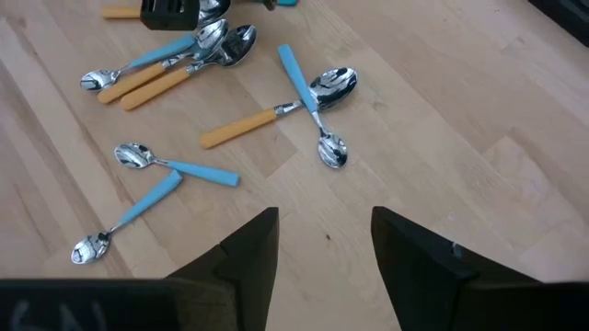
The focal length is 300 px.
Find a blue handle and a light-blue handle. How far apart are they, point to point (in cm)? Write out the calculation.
Blue handle: at (164, 188), depth ≈ 33.6 cm
Light-blue handle: at (285, 51), depth ≈ 33.9 cm
Difference across the image ≈ 20.8 cm
Depth difference = 33.9 - 33.6 = 0.3 cm
Distance = √(difference across the image² + depth difference²) = √(20.8² + 0.3²) = 20.8 cm
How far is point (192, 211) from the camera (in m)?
0.34
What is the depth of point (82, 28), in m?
0.40
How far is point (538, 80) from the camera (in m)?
0.30
